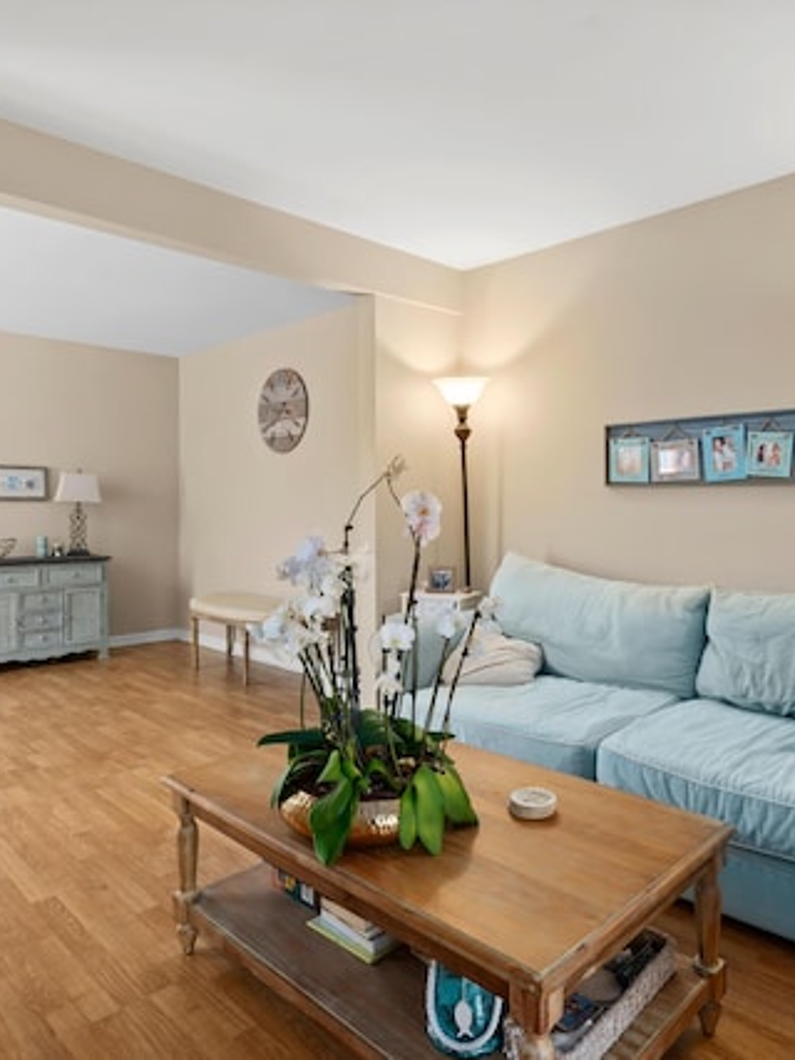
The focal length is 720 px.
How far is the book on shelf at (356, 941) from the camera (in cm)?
160.1
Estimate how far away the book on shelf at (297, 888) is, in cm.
183.6
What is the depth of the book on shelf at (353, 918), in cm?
162.2
